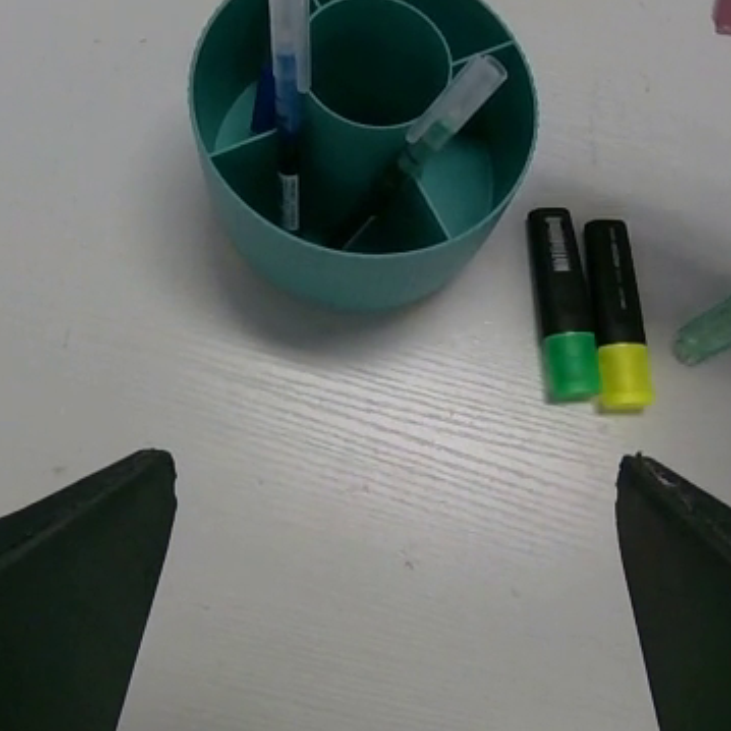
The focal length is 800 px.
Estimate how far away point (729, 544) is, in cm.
9.7
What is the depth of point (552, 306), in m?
0.417
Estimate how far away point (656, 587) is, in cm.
12.3
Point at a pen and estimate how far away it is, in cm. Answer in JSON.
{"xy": [483, 76], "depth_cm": 29.0}
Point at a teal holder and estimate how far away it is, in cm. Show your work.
Location: (398, 27)
Endpoints: (204, 33), (499, 214)
Span in pixels = √((499 − 204)² + (214 − 33)²) = 346 px
Physical span ≈ 15.3 cm
Distance from the camera = focal length × physical span ÷ span in pixels = 800 × 15.3 ÷ 346 = 35.4 cm
